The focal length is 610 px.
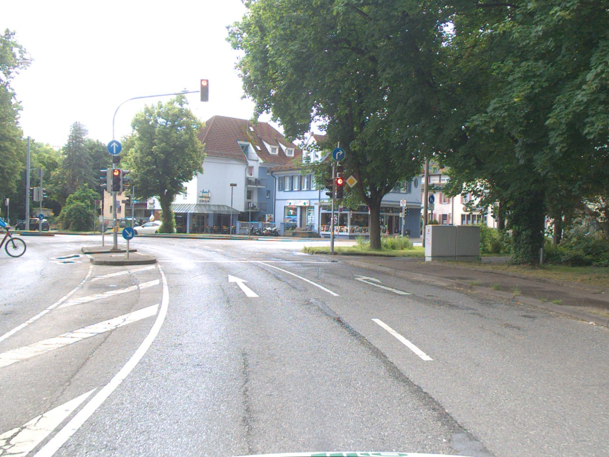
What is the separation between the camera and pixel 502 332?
27.5 ft

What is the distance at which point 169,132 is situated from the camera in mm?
49683

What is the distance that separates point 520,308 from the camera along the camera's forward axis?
10796 millimetres

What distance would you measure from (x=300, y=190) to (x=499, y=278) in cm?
5449

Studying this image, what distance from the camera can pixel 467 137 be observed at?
19.5 metres

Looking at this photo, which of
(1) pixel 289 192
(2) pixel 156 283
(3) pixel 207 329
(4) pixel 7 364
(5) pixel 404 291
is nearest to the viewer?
(4) pixel 7 364

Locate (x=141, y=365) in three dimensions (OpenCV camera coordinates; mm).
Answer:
(-1745, 1394, 6653)

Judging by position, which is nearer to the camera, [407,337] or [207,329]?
[407,337]

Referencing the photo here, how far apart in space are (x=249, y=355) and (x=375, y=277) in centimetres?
994

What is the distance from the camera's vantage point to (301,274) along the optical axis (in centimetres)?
1752

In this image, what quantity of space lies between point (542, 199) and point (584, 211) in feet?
10.7

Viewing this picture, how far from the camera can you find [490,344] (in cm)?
762

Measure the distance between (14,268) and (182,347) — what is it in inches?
542

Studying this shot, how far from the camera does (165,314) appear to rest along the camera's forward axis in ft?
33.3

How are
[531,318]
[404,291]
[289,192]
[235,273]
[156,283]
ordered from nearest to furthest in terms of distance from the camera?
[531,318], [404,291], [156,283], [235,273], [289,192]

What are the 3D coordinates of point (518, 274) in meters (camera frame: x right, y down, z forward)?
(5.67, 1.17, 16.07)

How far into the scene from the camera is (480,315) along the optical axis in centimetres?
996

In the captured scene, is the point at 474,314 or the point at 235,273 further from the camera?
the point at 235,273

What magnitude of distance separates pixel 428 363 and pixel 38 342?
16.0ft

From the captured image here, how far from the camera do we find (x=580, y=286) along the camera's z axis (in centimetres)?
1332

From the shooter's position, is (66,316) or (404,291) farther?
(404,291)

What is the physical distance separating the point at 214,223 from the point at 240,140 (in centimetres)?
1084

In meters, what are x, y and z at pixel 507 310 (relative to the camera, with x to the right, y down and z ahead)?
(3.49, 1.34, 10.44)
